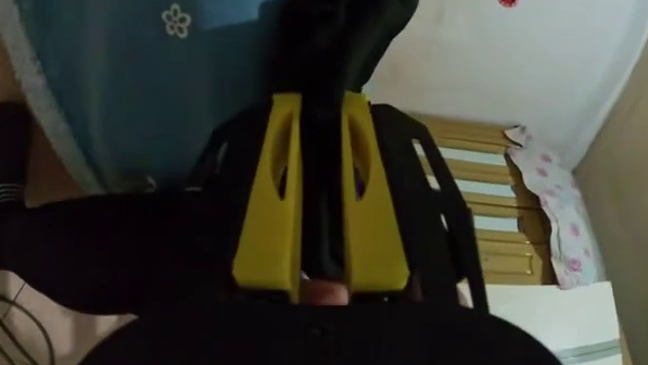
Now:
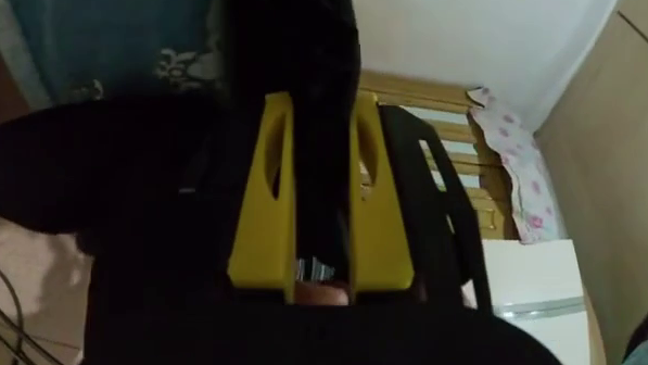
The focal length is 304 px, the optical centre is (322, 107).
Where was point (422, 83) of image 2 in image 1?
[459, 122]
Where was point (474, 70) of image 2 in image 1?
[511, 108]
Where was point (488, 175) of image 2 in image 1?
[527, 218]
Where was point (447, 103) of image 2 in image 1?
[484, 144]
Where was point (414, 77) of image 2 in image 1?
[450, 117]
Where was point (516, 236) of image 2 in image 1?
[554, 280]
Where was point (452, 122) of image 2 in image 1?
[489, 163]
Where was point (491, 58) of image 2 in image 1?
[528, 95]
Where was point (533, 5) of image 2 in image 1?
[569, 40]
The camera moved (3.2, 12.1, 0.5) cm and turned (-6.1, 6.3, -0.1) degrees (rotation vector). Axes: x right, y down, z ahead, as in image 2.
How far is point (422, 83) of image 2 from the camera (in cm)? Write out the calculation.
In image 1: (459, 122)
Lens distortion: too large to triangulate
Estimated depth ≈ 387.1 cm
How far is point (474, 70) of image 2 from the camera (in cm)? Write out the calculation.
In image 1: (511, 108)
Lens distortion: too large to triangulate
Estimated depth ≈ 357.5 cm
